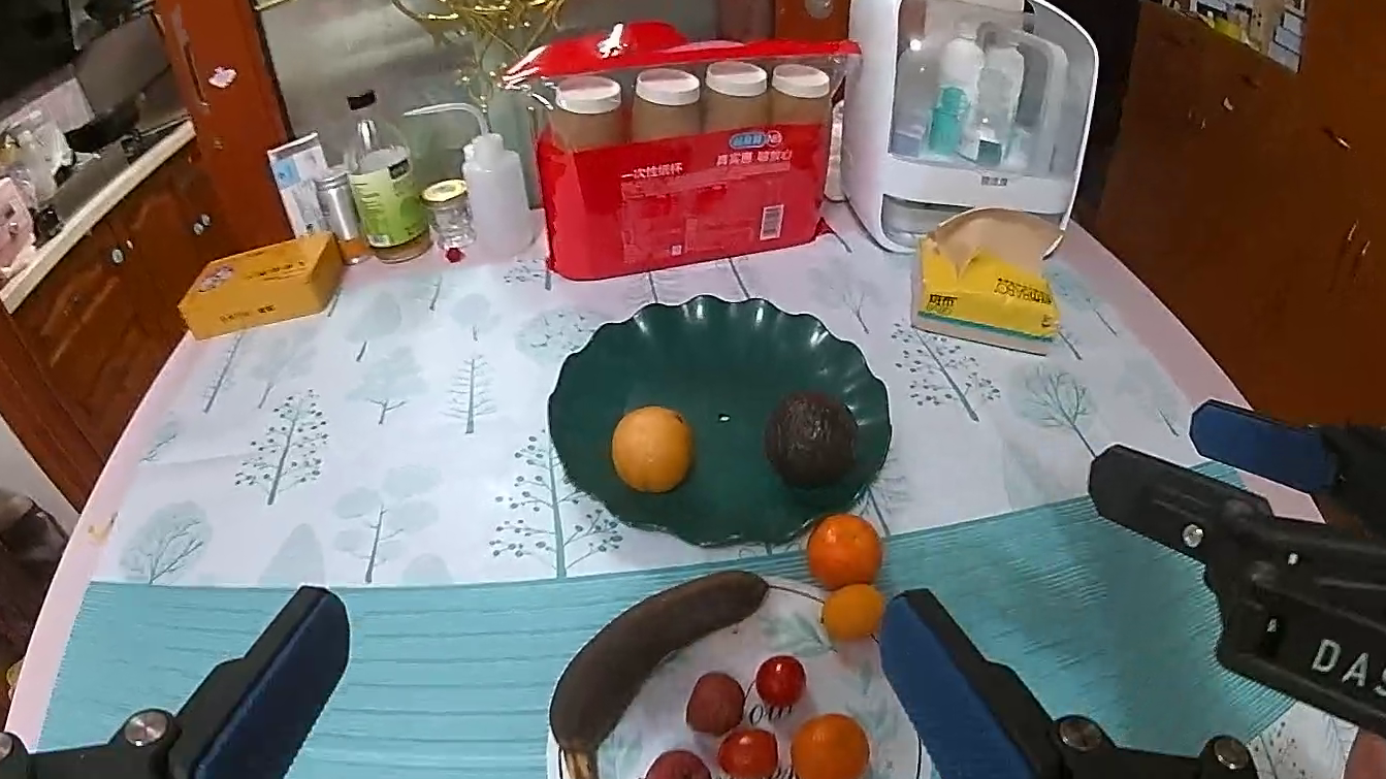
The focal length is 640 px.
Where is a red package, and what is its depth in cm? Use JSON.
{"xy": [722, 192], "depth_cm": 55.6}
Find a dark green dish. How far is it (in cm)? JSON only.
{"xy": [711, 360], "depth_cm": 49.7}
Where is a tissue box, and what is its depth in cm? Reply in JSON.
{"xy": [287, 281], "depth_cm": 59.4}
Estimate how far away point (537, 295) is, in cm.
59.9
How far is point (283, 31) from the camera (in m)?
0.57
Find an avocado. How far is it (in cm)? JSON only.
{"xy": [808, 429], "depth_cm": 37.3}
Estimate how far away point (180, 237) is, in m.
1.51
